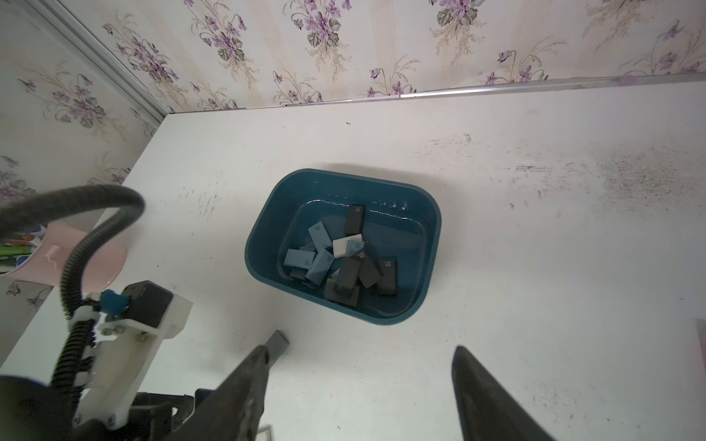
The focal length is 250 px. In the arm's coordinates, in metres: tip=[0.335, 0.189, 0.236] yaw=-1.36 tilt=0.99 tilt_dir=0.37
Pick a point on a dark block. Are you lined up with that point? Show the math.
Dark block: pixel (277, 341)
Where the gripper would land if lowered vertically: (402, 365)
Offset right in the image ≈ -0.162 m
Offset up in the image ≈ 0.025 m
Image right, in the arm's axes = (cos(yaw), sin(yaw)) = (cos(-1.36), sin(-1.36)) = (0.209, -0.978)
Image up, in the arm's axes = (-sin(yaw), cos(yaw)) = (0.978, 0.209)
Move = offset right * image right + offset up * image up = -0.162 * (0.209, -0.978) + 0.025 * (0.978, 0.209) = (-0.009, 0.164) m
Target = tip + move = (0.335, 0.189) + (-0.009, 0.164) = (0.326, 0.353) m
Distance to move = sqrt((-0.009)^2 + 0.164^2) = 0.164 m
Lined up (within 0.02 m)? 0.164 >= 0.02, so no
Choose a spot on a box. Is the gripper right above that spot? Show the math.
Box: pixel (275, 214)
Where the gripper would land if lowered vertically: (402, 365)
Offset right in the image ≈ -0.177 m
Offset up in the image ≈ 0.190 m
Image right, in the arm's axes = (cos(yaw), sin(yaw)) = (cos(-1.36), sin(-1.36)) = (0.209, -0.978)
Image up, in the arm's axes = (-sin(yaw), cos(yaw)) = (0.978, 0.209)
Move = offset right * image right + offset up * image up = -0.177 * (0.209, -0.978) + 0.190 * (0.978, 0.209) = (0.149, 0.213) m
Target = tip + move = (0.335, 0.189) + (0.149, 0.213) = (0.484, 0.402) m
Distance to move = sqrt(0.149^2 + 0.213^2) = 0.260 m
Lined up (within 0.02 m)? 0.260 >= 0.02, so no
